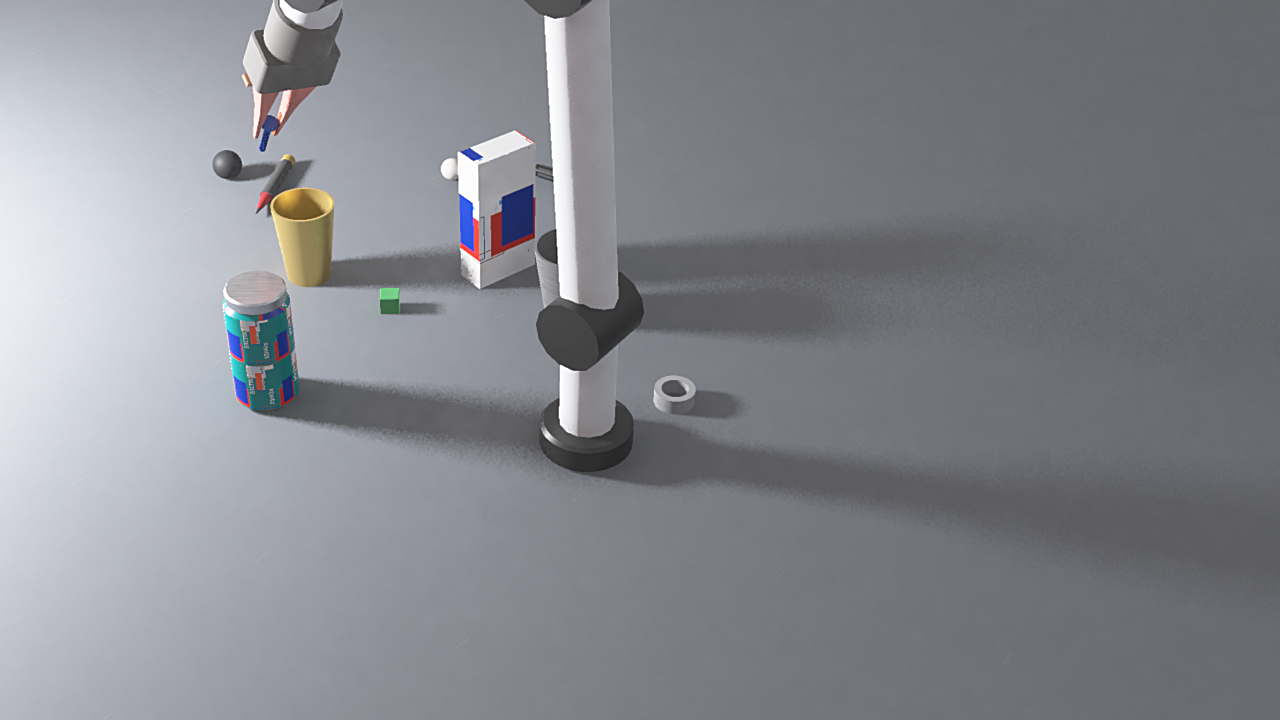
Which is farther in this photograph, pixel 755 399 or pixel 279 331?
pixel 755 399

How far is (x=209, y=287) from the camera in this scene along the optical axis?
2.001 m

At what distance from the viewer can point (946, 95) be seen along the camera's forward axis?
2486mm

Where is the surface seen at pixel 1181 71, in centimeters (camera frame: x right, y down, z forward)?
(87.2, -46.5, 258.7)

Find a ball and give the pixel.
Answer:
[227, 164]

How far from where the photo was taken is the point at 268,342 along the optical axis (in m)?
1.756

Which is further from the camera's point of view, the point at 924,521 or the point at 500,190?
the point at 500,190

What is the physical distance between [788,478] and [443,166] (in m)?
0.734

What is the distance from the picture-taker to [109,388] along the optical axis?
1.838 meters

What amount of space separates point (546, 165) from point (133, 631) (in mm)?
963

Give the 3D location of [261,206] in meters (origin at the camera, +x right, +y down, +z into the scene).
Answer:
(-0.502, -0.204, 2.131)

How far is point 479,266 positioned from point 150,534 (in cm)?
54.8

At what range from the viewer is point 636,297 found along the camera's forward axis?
1693 millimetres

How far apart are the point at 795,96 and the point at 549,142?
40.6 centimetres

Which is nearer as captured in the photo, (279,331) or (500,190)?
(279,331)

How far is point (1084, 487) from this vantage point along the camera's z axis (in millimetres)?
1782

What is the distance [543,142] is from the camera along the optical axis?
231.7 centimetres

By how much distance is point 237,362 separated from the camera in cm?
177.7
